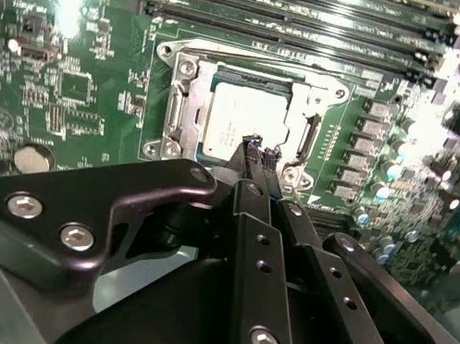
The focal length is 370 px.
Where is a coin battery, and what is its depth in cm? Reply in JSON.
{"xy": [34, 158], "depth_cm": 21.0}
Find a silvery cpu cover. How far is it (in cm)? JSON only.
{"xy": [184, 103], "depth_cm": 19.3}
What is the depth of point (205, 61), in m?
0.183
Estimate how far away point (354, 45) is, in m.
0.183
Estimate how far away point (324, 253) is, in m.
0.104
